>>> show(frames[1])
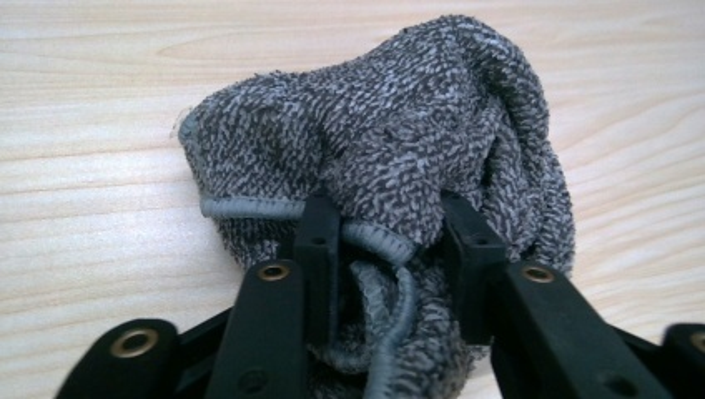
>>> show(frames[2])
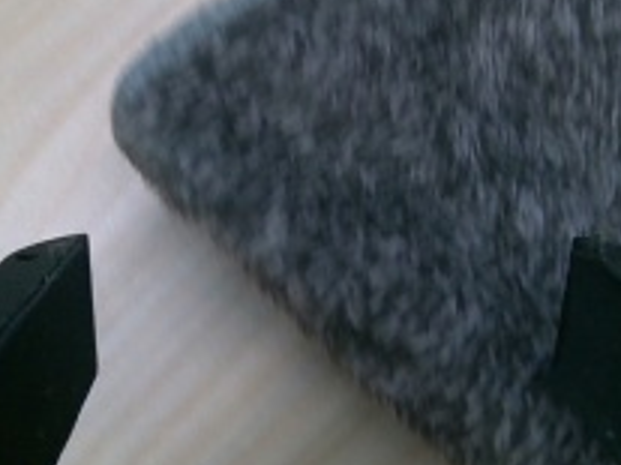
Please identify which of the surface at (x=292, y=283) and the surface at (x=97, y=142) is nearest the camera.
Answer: surface at (x=292, y=283)
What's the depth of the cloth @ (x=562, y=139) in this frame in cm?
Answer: 13.8
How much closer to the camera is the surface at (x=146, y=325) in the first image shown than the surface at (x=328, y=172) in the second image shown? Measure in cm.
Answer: 6.7
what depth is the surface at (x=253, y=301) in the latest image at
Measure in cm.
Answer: 14.6
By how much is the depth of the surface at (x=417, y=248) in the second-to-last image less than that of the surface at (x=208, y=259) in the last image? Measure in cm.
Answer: 6.4
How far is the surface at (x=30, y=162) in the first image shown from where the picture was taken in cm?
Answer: 12.7
